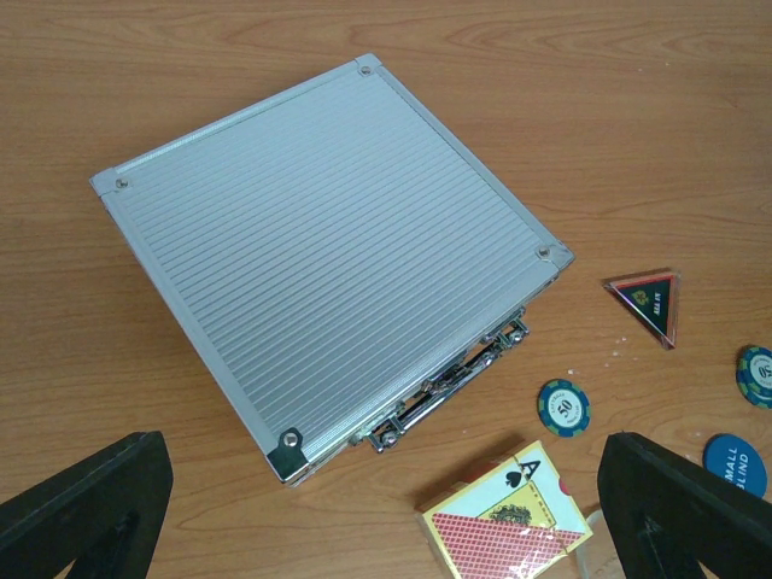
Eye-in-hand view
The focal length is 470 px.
[request] fingertips to the blue-white chip near column 563, row 403 under 10 cm?
A) Yes
B) No
[reply] B
[request] What is the separation between the fingertips and the silver case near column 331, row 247?
A) 17.8 cm
B) 28.1 cm
C) 11.3 cm
[reply] A
